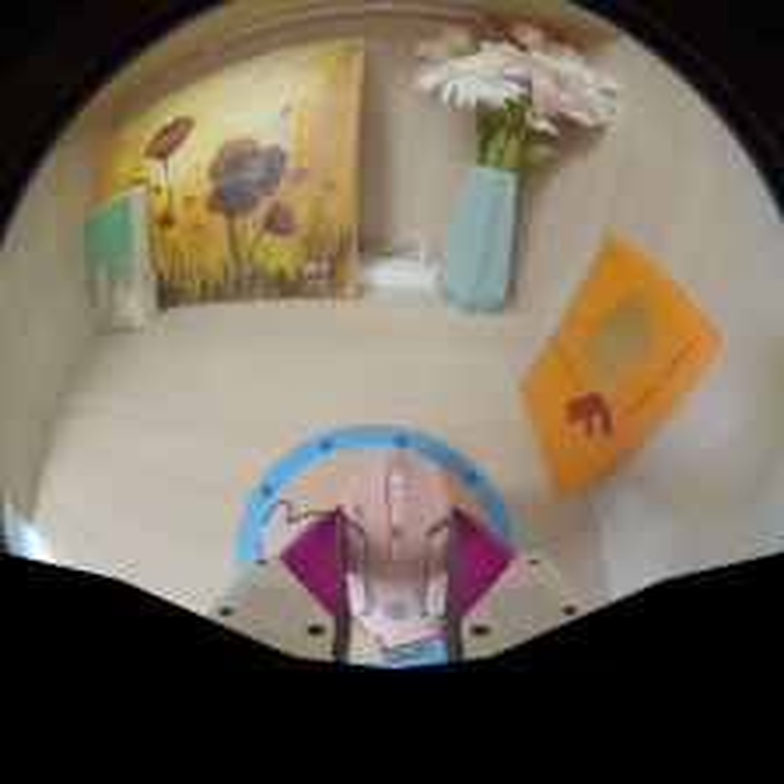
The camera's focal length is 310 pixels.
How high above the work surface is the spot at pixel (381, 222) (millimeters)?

83

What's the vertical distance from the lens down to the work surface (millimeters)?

231

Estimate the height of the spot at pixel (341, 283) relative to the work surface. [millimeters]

29

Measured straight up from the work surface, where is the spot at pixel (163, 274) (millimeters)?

64

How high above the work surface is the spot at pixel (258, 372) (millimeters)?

0

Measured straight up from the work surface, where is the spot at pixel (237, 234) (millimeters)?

105

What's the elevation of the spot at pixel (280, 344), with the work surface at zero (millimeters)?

0

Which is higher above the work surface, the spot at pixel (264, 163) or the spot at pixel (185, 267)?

spot at pixel (264, 163)

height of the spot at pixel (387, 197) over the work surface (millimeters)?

123

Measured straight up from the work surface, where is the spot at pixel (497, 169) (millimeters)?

202

